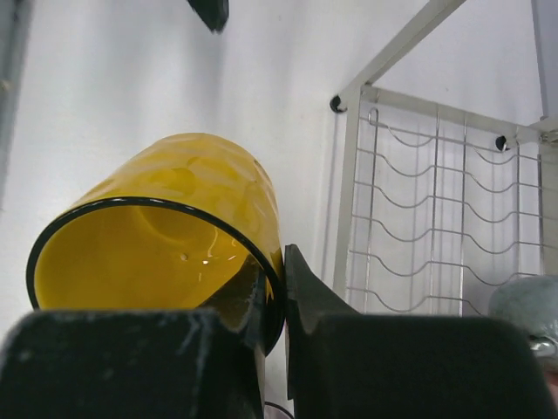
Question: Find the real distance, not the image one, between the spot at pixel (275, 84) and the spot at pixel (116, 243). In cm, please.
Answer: 32.3 centimeters

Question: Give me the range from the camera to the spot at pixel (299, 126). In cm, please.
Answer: 41.8 centimeters

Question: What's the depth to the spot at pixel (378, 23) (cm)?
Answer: 47.3 centimeters

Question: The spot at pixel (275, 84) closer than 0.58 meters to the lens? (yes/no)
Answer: yes

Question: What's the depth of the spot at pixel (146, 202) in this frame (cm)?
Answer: 9.8 centimeters

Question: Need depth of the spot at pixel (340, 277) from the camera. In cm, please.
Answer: 33.1 centimeters

